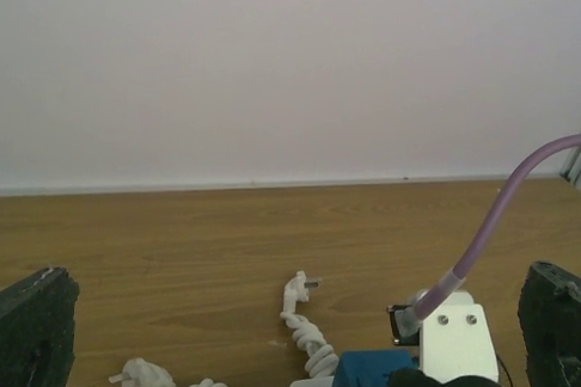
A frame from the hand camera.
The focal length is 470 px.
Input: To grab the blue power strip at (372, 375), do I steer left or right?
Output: Right.
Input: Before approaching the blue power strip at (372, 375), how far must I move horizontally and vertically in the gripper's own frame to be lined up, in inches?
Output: Right 2 inches, down 10 inches.
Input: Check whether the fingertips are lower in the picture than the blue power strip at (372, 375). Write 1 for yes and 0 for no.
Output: 0.
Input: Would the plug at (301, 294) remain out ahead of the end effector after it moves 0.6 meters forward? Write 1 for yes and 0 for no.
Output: 0
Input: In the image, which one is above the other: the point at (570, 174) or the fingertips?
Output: The point at (570, 174).
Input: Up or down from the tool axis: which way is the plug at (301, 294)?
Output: Down.
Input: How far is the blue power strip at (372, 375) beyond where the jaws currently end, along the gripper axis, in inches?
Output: Approx. 6 inches.
